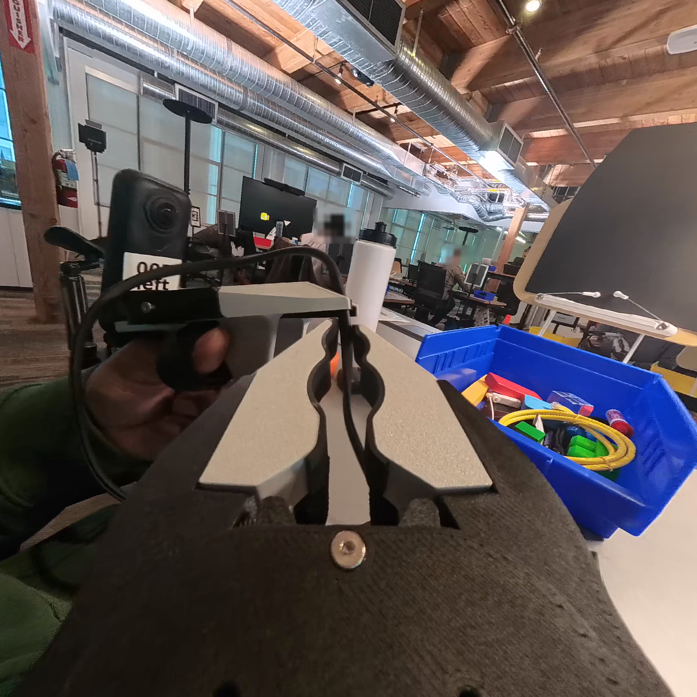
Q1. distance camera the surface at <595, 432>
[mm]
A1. 329 mm

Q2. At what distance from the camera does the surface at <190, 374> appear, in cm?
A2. 16.1 cm

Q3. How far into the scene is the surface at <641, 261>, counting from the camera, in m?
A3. 0.516 m

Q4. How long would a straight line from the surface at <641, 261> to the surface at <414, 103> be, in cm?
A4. 353.9 cm

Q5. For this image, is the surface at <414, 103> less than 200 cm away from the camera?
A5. no

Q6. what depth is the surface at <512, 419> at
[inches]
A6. 14.3 in

